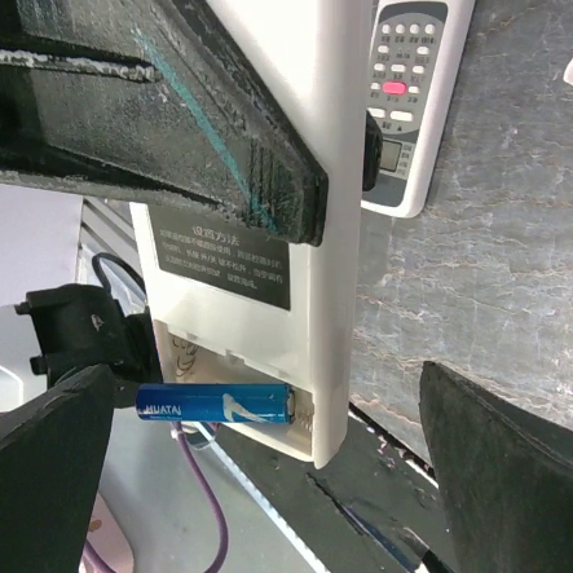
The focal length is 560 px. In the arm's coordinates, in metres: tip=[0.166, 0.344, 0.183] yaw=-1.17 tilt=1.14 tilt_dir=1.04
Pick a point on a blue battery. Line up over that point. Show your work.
Blue battery: pixel (168, 401)
Spot straight below the gripper: (264, 376)
Error right in the image ≈ -0.013 m
Error up in the image ≈ -0.006 m
Image right, in the arm's axes = (cos(yaw), sin(yaw)) = (cos(-1.17), sin(-1.17)) = (0.390, -0.921)
Image up, in the arm's axes = (-sin(yaw), cos(yaw)) = (0.921, 0.390)
Move = error right · image right + error up · image up = -0.013 · (0.390, -0.921) + (-0.006) · (0.921, 0.390) = (-0.011, 0.010) m
Target = tip + move = (0.166, 0.344) + (-0.011, 0.010) = (0.155, 0.354) m
Distance to move = √((-0.011)² + 0.010²) = 0.015 m
Already lined up (within 0.02 m)? 0.015 < 0.02, so yes
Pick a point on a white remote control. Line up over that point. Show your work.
White remote control: pixel (419, 35)
Spot straight below the gripper: (264, 376)
Error right in the image ≈ -0.065 m, ignoring height (the point only appears right of the landing spot because of the viewpoint)
Error up in the image ≈ 0.148 m
Image right, in the arm's axes = (cos(yaw), sin(yaw)) = (cos(-1.17), sin(-1.17)) = (0.390, -0.921)
Image up, in the arm's axes = (-sin(yaw), cos(yaw)) = (0.921, 0.390)
Move = error right · image right + error up · image up = -0.065 · (0.390, -0.921) + 0.148 · (0.921, 0.390) = (0.111, 0.118) m
Target = tip + move = (0.166, 0.344) + (0.111, 0.118) = (0.277, 0.462) m
Distance to move = √(0.111² + 0.118²) = 0.162 m
Already lined up (within 0.02 m)? 0.162 ≥ 0.02, so no
